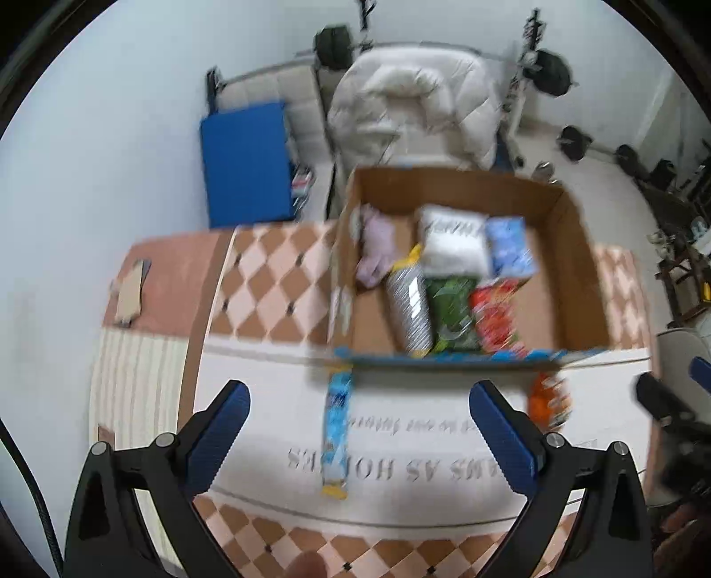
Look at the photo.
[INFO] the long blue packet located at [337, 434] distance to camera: 29.8 cm
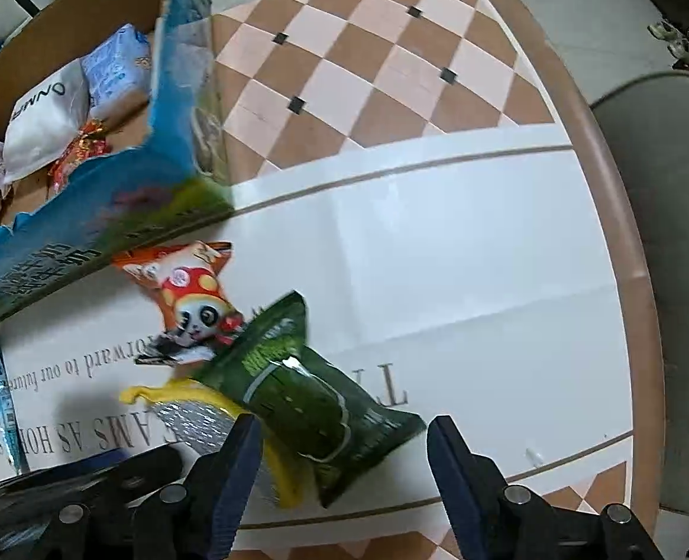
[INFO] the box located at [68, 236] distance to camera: 17.7 cm
